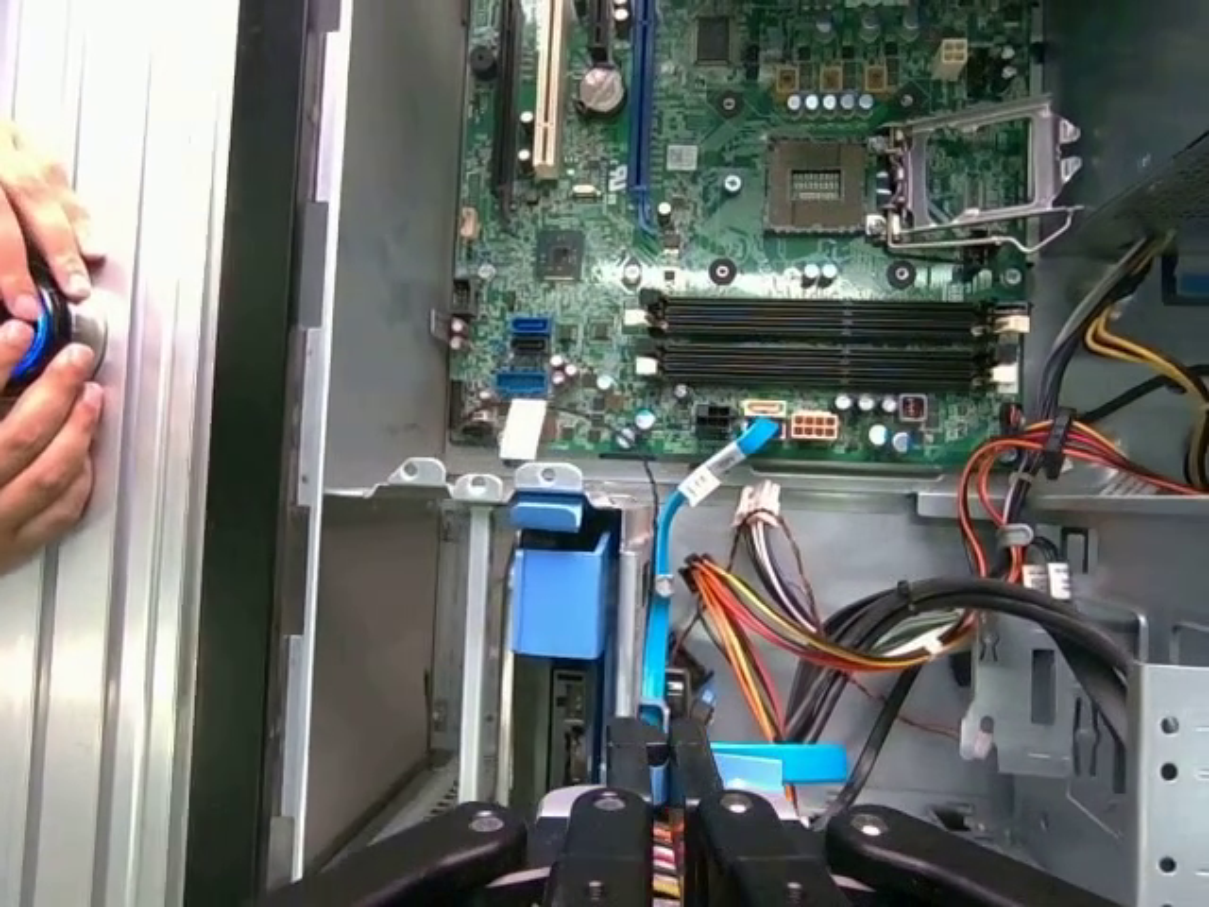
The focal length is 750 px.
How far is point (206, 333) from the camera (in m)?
0.384
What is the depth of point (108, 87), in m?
0.390
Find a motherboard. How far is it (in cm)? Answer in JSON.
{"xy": [745, 208], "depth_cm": 32.9}
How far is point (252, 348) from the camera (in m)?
0.184
